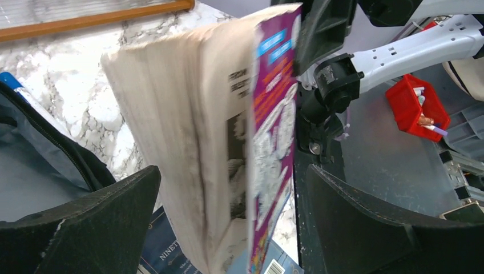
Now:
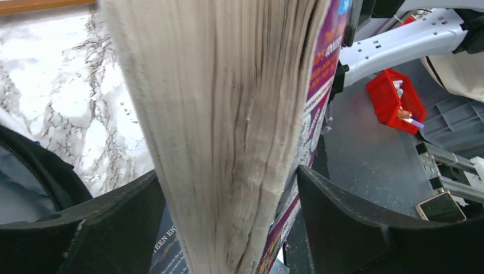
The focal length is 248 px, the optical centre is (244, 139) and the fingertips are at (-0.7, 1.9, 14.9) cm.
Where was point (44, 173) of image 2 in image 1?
[86, 169]
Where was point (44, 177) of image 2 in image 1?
[86, 172]
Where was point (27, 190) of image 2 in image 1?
[70, 182]
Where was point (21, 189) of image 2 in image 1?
[65, 182]
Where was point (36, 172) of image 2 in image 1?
[80, 167]
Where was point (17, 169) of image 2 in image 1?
[64, 163]
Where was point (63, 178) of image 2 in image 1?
[99, 174]
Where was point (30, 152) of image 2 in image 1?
[75, 149]
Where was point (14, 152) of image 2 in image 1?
[62, 148]
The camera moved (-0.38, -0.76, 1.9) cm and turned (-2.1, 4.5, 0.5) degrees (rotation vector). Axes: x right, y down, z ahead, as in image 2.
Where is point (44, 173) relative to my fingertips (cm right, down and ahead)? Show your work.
Match in image 1: (86, 169)
Lens distortion: small, but the parallax is too slight for a reliable depth
Depth by eye ≈ 18.6 cm
Right of the camera ≈ -15.2 cm
Down from the camera ≈ 2.6 cm
From the fingertips = (right, down, depth) - fingertips = (-15.2, 2.6, 18.6) - (-0.7, 1.9, 14.9) = (-14.5, 0.7, 3.7) cm
Between the fingers? no
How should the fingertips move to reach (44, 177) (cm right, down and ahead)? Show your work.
Match in image 1: (86, 172)
Lens distortion: small, but the parallax is too slight for a reliable depth
Depth by eye ≈ 18.5 cm
Right of the camera ≈ -15.2 cm
Down from the camera ≈ 2.9 cm
From the fingertips = (right, down, depth) - fingertips = (-15.2, 2.9, 18.5) - (-0.7, 1.9, 14.9) = (-14.5, 1.0, 3.6) cm
Between the fingers? no
